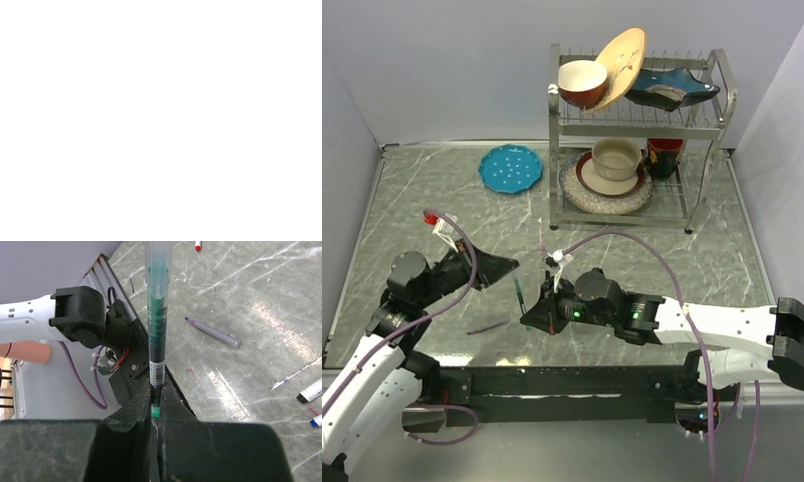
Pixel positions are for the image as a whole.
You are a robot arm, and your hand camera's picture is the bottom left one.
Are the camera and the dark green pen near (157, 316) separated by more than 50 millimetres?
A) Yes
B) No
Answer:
A
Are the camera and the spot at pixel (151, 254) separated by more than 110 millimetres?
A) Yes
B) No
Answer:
B
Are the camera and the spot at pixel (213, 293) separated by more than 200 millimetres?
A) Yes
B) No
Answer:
A
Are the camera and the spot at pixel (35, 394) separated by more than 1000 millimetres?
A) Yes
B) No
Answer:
B
